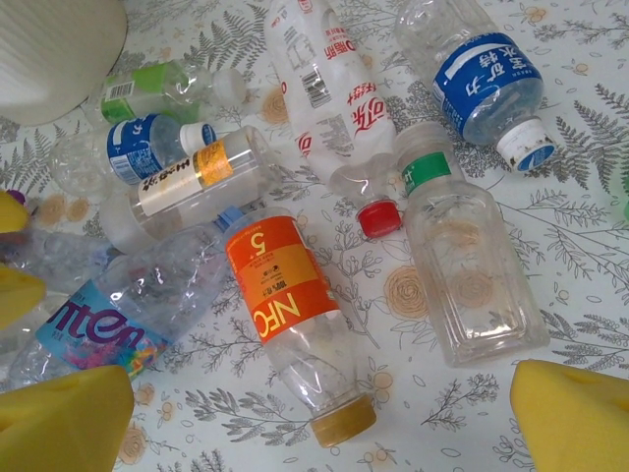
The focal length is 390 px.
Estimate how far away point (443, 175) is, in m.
0.248
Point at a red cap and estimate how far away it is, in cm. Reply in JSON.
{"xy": [378, 218], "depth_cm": 27.8}
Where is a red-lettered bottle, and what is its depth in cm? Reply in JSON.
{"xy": [298, 319], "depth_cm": 23.8}
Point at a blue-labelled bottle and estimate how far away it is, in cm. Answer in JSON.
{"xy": [486, 86], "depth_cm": 24.7}
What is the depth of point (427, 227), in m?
0.232
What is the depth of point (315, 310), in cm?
24.3
